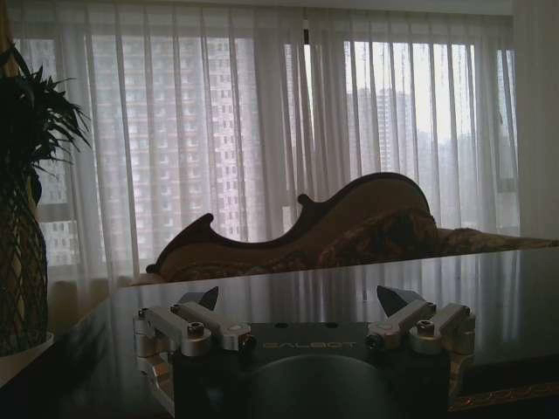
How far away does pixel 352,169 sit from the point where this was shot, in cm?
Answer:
267.3cm.
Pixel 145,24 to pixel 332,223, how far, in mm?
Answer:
1865mm.
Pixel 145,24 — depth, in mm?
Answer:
2350mm.
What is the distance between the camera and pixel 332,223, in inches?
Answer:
78.1in.
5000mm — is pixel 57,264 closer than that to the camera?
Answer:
Yes.
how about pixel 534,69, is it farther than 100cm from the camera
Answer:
Yes.
